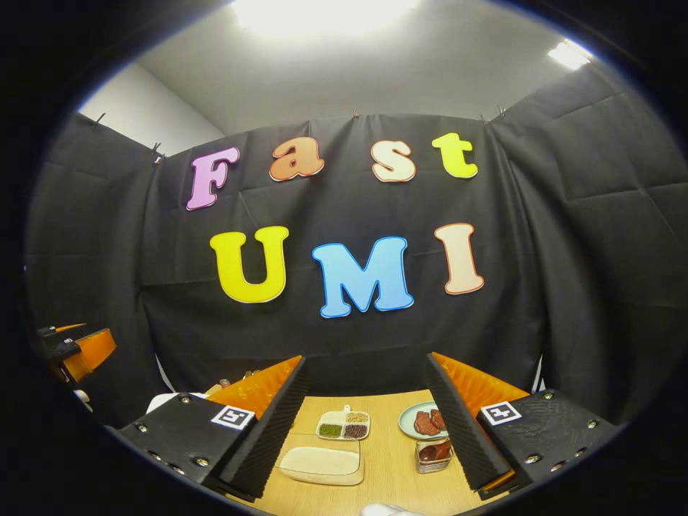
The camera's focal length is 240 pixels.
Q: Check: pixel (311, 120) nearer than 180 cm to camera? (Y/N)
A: Y.
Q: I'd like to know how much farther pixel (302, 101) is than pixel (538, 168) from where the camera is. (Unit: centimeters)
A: 112.0 cm.
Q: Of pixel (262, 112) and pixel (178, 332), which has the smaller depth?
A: Pixel (178, 332).
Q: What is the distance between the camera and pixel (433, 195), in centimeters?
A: 85.2 cm.
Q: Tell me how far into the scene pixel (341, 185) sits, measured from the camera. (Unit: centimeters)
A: 87.0 cm.
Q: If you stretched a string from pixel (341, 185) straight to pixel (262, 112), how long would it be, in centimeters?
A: 190.0 cm.
